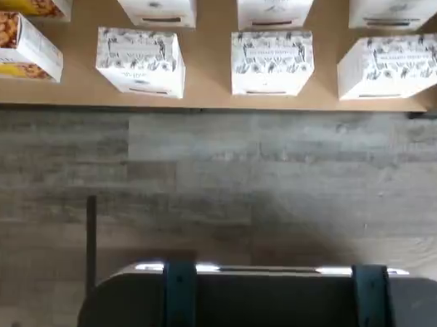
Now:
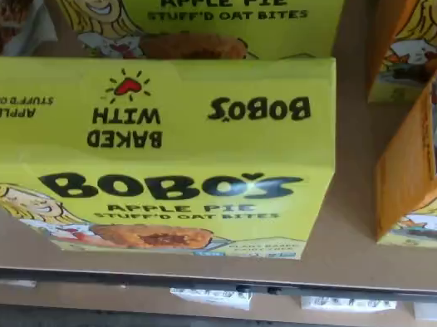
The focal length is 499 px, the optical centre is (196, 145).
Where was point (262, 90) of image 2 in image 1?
out of view
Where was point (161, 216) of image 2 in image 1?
out of view
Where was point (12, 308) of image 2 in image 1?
out of view
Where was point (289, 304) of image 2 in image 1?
[221, 91]
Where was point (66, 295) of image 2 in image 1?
[1, 91]
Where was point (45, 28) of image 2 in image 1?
out of view
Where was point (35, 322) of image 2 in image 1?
out of view
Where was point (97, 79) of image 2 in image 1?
out of view
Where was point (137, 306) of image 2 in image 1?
[73, 99]
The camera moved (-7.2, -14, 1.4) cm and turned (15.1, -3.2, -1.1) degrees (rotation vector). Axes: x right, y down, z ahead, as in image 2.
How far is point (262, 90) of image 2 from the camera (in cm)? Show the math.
In image 1: out of view, so can't triangulate
Depth by eye ~ 18.7 cm
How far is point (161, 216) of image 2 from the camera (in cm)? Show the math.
In image 1: out of view, so can't triangulate
Depth by eye ~ 23.4 cm
